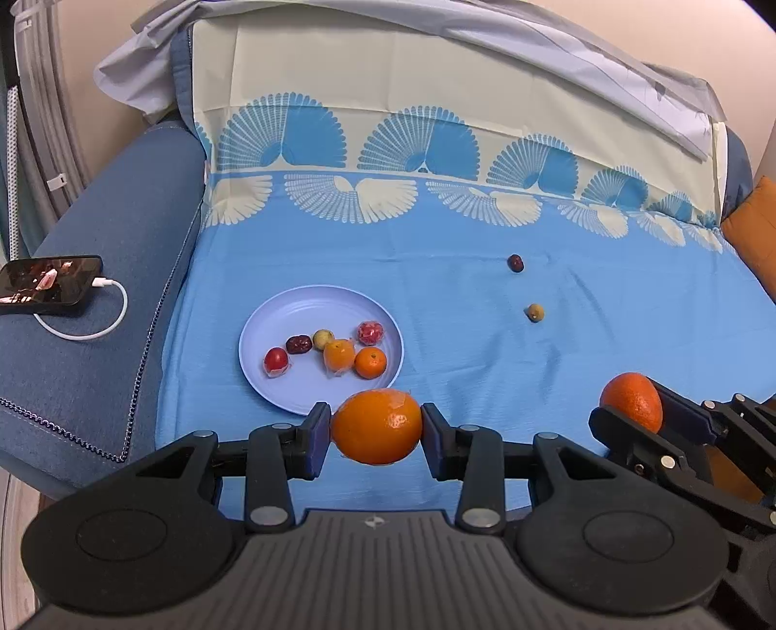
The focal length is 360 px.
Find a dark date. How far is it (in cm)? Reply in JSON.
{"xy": [515, 263], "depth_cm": 59.1}
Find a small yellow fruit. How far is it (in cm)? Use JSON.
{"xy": [535, 311], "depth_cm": 51.5}
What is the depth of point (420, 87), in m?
0.621
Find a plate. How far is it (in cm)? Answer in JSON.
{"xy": [272, 388], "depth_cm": 39.8}
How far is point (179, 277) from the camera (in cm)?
49.2
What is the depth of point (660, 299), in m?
0.599
